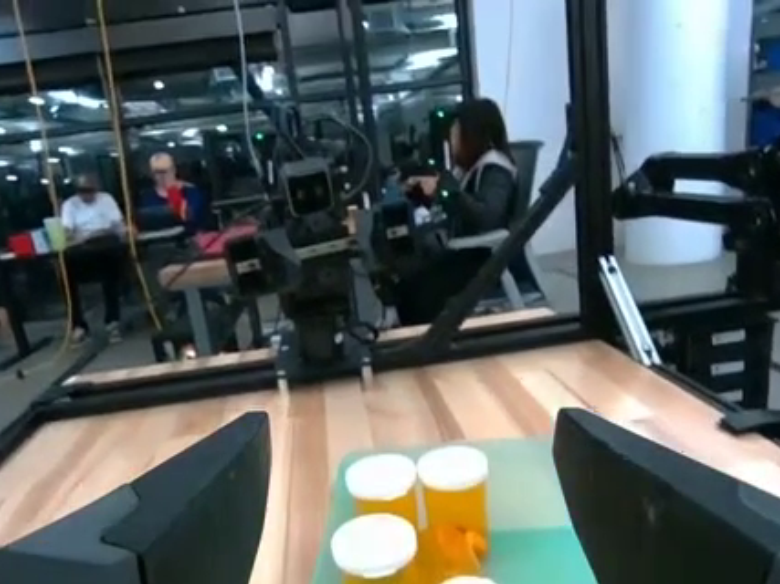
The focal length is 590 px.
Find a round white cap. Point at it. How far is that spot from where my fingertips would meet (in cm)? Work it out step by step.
Where the fingertips would meet: at (419, 438), depth ~ 11.0 cm
Round white cap: at (382, 475), depth ~ 38.4 cm
Ahead = object depth - fingertip depth = 38.4 - 11.0 = 27.4 cm
Right of the fingertips ~ 0.2 cm
Down from the fingertips ~ 7.2 cm
Total distance = sqrt(ahead**2 + right**2 + down**2) = sqrt(27.4**2 + 0.2**2 + 7.2**2) = 28.3 cm
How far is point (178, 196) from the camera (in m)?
3.708
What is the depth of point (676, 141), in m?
3.841
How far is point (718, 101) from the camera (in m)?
3.812
